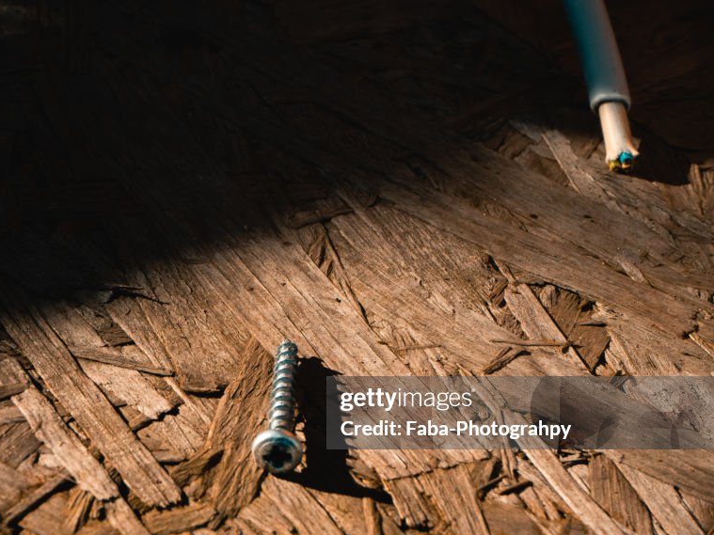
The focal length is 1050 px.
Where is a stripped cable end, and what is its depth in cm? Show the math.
Location: (617, 136)
Endpoints: (610, 102), (624, 171)
Apparent span = √((624 - 610)² + (171 - 102)²) = 70 px
Real span ≈ 1.6 cm
Depth = focal length × real span / apparent span = 1050 × 1.6 / 70 = 24.0 cm
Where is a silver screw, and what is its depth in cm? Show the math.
Location: (280, 417)
Endpoints: (275, 473), (288, 339)
Apparent span = √((288 - 275)² + (473 - 339)²) = 135 px
Real span ≈ 2.4 cm
Depth = focal length × real span / apparent span = 1050 × 2.4 / 135 = 18.7 cm
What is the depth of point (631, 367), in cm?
20.8
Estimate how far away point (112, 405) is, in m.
0.20
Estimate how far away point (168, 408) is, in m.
0.20
